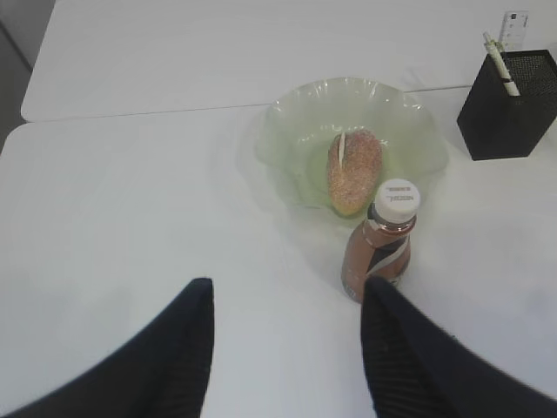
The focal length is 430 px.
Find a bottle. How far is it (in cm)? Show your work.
Location: (382, 239)
Opposite edges: (354, 230), (410, 253)
Span in pixels = √((410 − 354)² + (253 − 230)²) = 61 px
Real span ≈ 5.0 cm
Depth = focal length × real span ÷ span in pixels = 430 × 5.0 ÷ 61 = 35.2 cm
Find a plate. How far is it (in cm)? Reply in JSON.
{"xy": [409, 140], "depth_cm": 52.9}
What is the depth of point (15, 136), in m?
0.59
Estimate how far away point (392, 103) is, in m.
0.54
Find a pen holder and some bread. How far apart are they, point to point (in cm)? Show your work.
Pen holder: at (509, 104), depth ≈ 46.4 cm
Bread: at (352, 170), depth ≈ 46.5 cm
Difference in the image plane ≈ 18.1 cm
Depth difference = 46.5 − 46.4 = 0.1 cm
Distance = √(difference in the image plane² + depth difference²) = √(18.1² + 0.1²) = 18.1 cm
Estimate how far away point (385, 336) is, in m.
0.10
